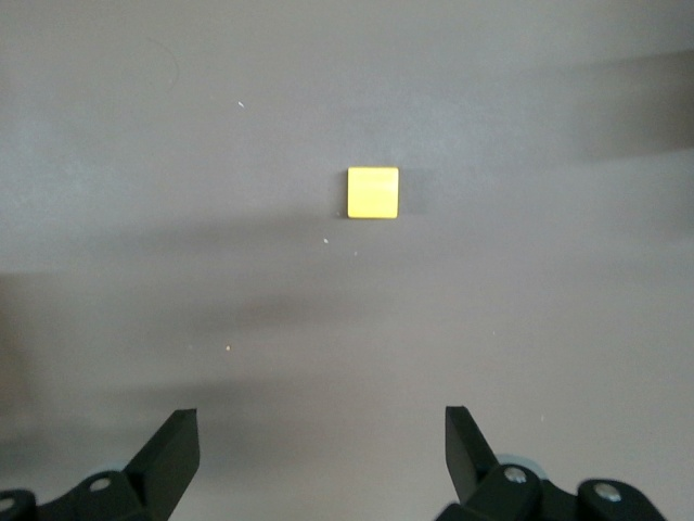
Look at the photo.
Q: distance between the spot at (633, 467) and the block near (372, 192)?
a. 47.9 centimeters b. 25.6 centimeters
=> a
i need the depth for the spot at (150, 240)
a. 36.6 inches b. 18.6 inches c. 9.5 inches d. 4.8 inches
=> b
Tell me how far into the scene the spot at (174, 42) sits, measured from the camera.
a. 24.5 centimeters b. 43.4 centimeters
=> b
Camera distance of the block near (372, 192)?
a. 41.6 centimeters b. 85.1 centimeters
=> a
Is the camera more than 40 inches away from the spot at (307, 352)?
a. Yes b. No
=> b
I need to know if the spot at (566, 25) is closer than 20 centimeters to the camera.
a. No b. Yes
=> a
